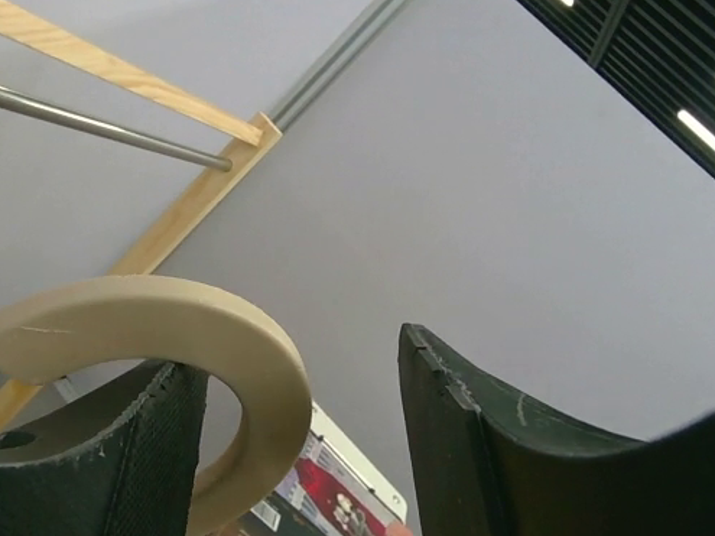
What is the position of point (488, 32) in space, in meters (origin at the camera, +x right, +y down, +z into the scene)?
(0.191, -0.343, 0.830)

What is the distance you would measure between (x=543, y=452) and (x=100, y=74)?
0.862ft

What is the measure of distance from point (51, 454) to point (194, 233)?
2.984 feet

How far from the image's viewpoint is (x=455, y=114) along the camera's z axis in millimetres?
844

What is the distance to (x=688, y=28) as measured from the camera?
2.997 m

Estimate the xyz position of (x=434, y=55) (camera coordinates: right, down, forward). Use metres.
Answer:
(0.113, -0.317, 0.848)

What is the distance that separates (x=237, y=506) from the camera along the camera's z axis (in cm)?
13.3

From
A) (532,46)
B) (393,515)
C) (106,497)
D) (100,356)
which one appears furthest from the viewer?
(532,46)

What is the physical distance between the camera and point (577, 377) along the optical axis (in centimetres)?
81.2

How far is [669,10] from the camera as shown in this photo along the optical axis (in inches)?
117.66

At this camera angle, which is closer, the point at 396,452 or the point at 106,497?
the point at 106,497

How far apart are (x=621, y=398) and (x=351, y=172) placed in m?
0.501

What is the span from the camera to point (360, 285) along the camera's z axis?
0.880 meters

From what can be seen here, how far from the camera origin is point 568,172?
81.1cm

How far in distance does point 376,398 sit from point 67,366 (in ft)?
2.625

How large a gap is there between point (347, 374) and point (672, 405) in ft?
1.480

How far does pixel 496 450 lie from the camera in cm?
7.5

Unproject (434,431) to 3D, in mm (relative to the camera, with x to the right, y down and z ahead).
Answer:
(14, 31, 108)

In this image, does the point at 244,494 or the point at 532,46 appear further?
the point at 532,46

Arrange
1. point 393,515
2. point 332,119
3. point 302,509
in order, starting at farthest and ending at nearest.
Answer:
point 332,119
point 393,515
point 302,509

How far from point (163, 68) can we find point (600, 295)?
63.9 centimetres

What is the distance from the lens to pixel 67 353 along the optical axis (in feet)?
0.328
